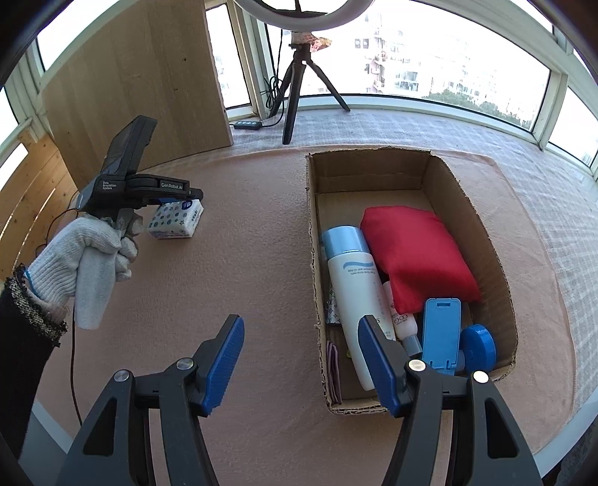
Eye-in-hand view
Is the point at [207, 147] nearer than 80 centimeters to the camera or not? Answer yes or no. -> yes
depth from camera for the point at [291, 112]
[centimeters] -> approx. 34.1 centimeters
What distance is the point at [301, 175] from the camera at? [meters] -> approx. 0.320 meters
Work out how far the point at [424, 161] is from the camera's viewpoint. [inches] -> approx. 9.4 inches
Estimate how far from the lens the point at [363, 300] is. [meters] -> approx. 0.171 meters
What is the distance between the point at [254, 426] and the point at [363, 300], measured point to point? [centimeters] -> approx. 14.9 centimeters
